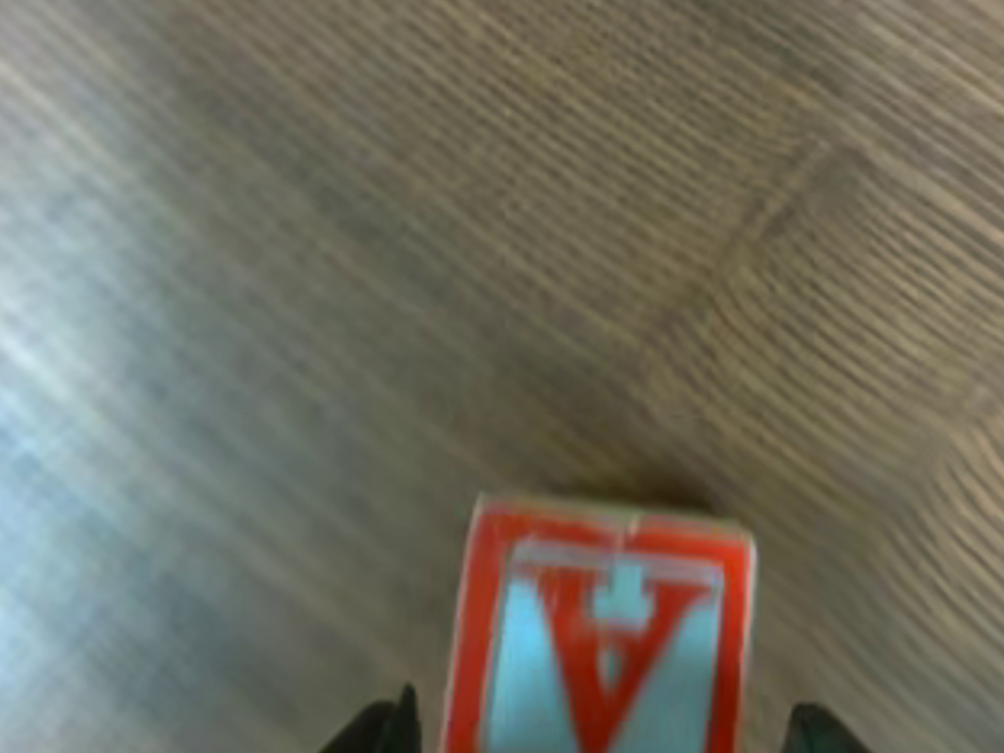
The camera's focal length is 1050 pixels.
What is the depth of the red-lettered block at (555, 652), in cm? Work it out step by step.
Real size ≈ 3.0 cm
Endpoints: (454, 639), (741, 676)
Apparent size = √((741 - 454)² + (676 - 639)²) = 289 px
Distance from the camera = focal length × real size / apparent size = 1050 × 3.0 / 289 = 10.9 cm
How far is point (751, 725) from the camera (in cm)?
13.3
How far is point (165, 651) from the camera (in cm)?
13.8
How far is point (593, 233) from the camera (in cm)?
14.0
